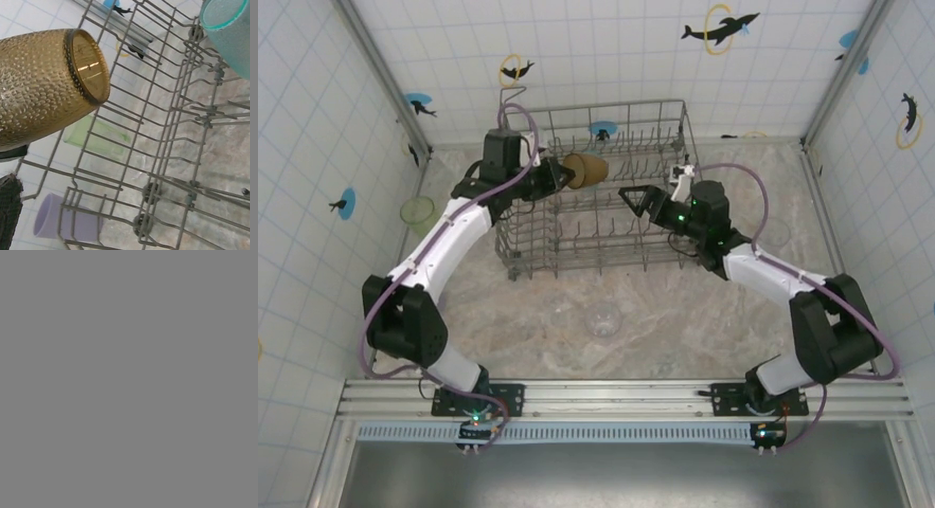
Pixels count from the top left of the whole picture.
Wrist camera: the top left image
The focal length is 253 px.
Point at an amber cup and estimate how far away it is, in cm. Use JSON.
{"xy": [19, 95], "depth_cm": 13.5}
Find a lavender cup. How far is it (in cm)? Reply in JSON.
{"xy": [82, 227], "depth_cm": 54.5}
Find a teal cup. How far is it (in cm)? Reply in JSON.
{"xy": [248, 31], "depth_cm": 25.5}
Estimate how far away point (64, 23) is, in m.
0.738
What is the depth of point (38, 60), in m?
0.135
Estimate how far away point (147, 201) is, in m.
0.460
